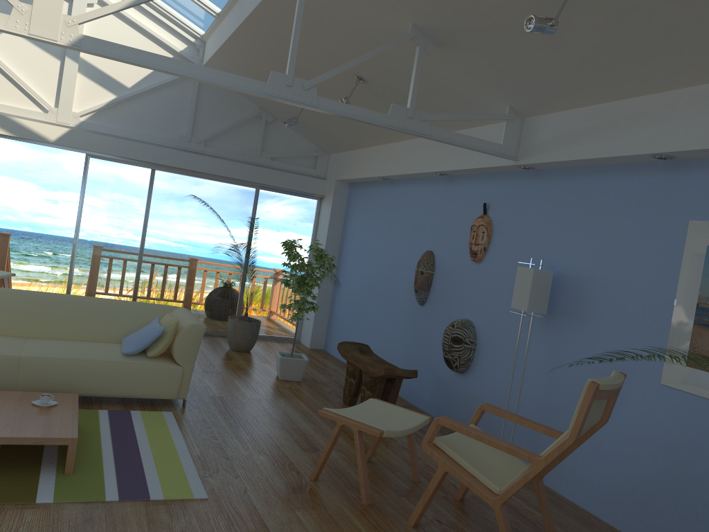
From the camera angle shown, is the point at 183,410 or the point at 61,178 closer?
the point at 183,410

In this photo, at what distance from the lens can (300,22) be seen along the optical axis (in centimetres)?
383

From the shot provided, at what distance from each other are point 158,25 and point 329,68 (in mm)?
2881

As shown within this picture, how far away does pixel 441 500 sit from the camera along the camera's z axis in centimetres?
365

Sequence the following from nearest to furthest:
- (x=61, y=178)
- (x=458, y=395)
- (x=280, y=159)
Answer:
(x=458, y=395)
(x=280, y=159)
(x=61, y=178)

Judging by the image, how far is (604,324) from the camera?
392cm

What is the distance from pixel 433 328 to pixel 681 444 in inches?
104

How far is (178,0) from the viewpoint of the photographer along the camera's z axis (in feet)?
22.1

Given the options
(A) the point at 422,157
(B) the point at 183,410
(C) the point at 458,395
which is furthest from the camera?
(A) the point at 422,157

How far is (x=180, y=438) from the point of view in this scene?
3.94 m

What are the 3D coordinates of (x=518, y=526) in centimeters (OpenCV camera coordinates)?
(92, 146, 345)

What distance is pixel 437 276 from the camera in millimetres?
5762

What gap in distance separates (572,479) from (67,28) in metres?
4.05

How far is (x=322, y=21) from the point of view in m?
4.78

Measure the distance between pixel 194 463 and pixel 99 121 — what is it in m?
4.88

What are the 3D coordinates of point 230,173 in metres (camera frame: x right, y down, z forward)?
(-1.54, -1.15, 7.63)

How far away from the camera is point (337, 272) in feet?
26.1

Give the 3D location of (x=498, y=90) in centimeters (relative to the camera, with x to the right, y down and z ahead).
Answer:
(103, -126, 440)

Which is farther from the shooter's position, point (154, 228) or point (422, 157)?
point (154, 228)

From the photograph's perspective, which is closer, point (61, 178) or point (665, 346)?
point (665, 346)

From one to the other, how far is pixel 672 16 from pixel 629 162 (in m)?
1.09

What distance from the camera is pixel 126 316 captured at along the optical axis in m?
5.03

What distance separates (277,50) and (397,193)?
1.96 metres
